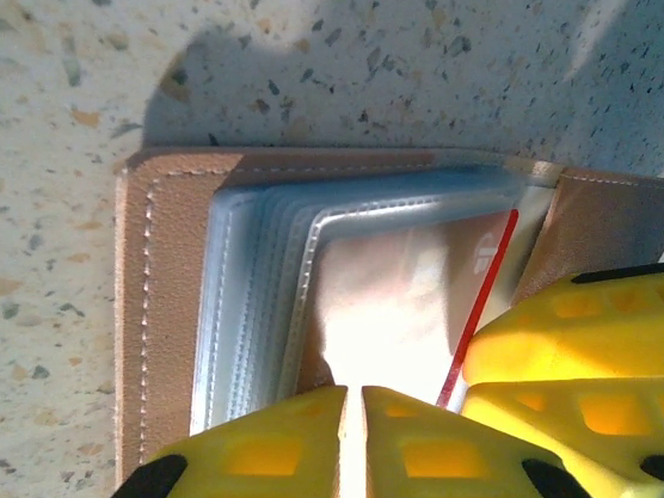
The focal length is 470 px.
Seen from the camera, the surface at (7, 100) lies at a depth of 51 mm.
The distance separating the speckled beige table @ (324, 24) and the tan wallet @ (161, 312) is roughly 51 mm.
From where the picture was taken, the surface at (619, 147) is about 149 mm away.
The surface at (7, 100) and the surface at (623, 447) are 102 mm apart.
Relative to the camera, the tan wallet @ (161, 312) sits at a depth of 75 mm.
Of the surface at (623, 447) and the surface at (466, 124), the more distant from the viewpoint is the surface at (466, 124).
